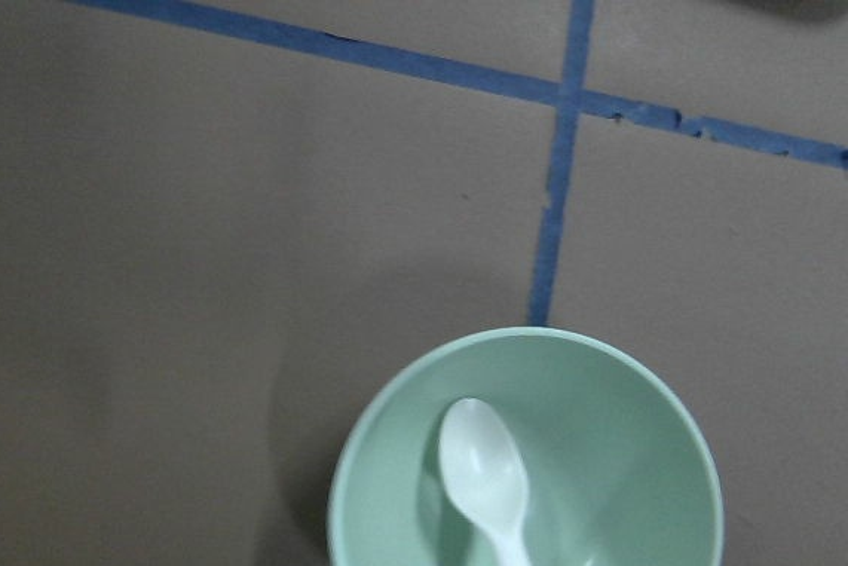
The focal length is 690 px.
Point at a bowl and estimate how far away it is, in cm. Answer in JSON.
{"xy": [633, 477], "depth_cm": 26.3}
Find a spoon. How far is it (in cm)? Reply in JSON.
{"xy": [492, 498], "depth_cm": 27.5}
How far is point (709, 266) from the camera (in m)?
0.30
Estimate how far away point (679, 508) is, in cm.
25.1
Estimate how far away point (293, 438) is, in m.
0.28
